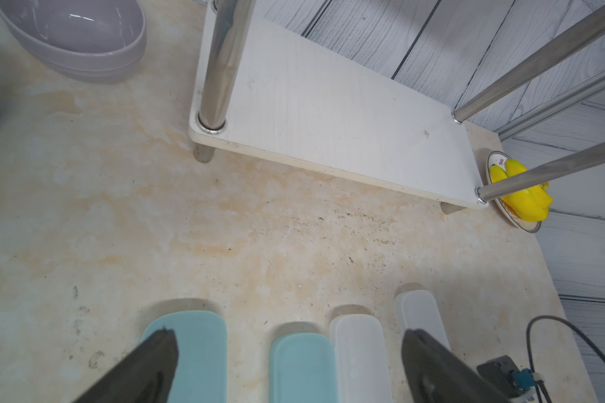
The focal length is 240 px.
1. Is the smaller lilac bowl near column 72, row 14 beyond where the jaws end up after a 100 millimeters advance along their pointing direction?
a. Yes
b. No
a. Yes
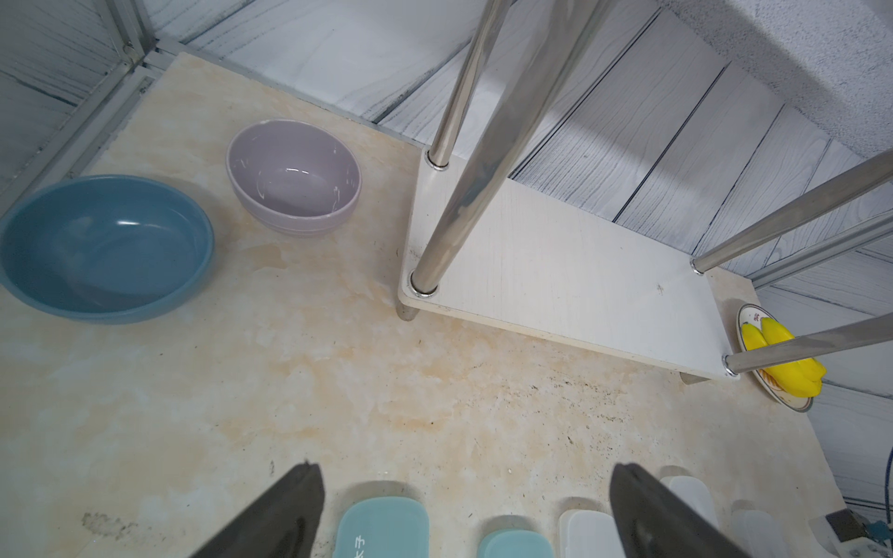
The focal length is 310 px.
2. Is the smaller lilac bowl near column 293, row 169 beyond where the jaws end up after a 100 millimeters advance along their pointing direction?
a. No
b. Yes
b. Yes
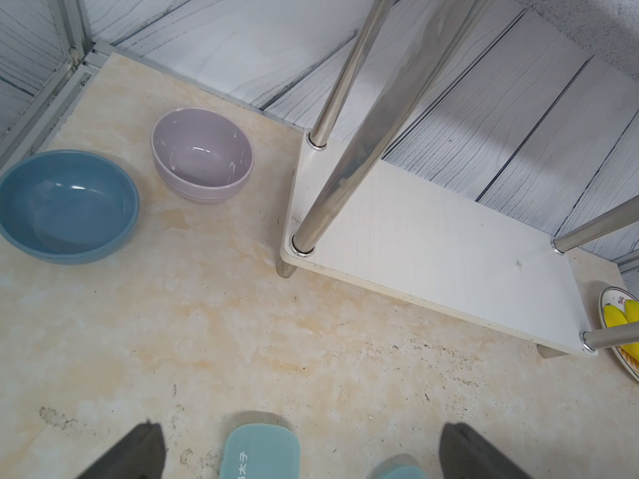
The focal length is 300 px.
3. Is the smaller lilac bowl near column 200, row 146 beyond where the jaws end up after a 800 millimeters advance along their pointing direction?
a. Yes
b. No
b. No
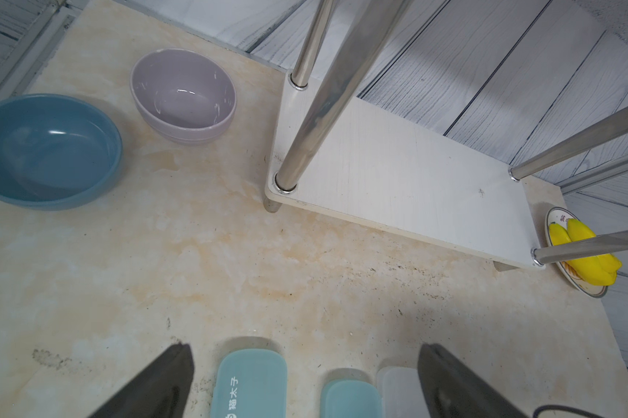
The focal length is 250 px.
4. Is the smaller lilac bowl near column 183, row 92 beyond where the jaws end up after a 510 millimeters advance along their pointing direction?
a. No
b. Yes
a. No
